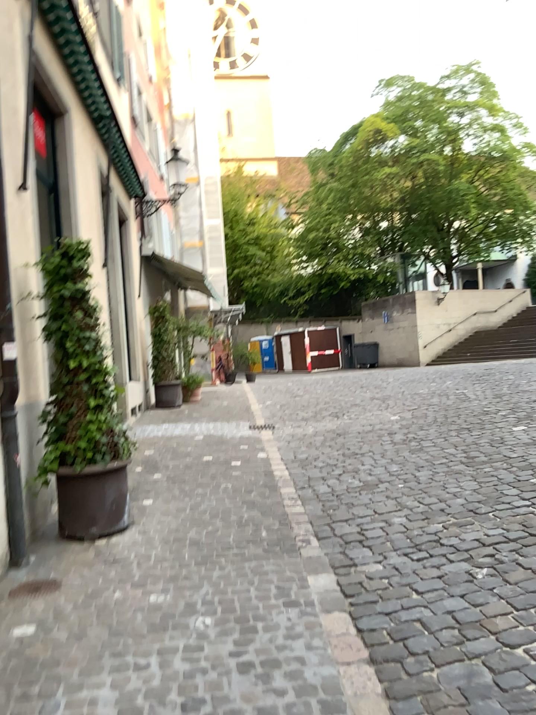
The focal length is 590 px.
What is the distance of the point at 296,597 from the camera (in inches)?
123

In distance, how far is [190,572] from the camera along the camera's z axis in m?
3.51

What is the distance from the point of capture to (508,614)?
2750 mm

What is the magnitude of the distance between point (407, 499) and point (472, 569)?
1.36m

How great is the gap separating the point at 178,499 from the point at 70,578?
1490mm

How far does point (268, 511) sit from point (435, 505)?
1.26m

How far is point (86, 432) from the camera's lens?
13.9 feet

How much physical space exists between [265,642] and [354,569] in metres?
0.90

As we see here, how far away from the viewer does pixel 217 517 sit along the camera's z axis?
14.7ft

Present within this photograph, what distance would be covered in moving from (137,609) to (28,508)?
1665 mm

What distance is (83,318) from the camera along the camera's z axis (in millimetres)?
4398

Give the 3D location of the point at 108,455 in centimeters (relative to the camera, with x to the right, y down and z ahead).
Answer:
(-117, 73, 434)

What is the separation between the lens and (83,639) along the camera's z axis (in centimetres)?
280

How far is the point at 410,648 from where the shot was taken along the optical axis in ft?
8.49

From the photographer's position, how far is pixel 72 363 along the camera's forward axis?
14.2ft

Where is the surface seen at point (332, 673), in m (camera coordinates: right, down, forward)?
(0.26, 1.31, 2.45)

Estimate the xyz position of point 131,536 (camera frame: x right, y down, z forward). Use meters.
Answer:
(-0.97, 1.27, 4.16)
